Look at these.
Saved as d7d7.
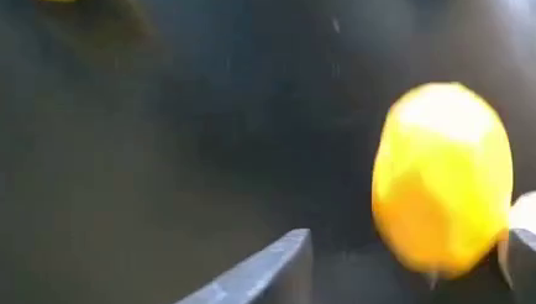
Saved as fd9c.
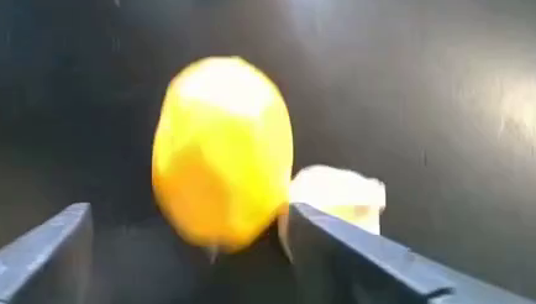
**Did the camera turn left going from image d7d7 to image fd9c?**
no

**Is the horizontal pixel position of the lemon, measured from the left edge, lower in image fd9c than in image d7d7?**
yes

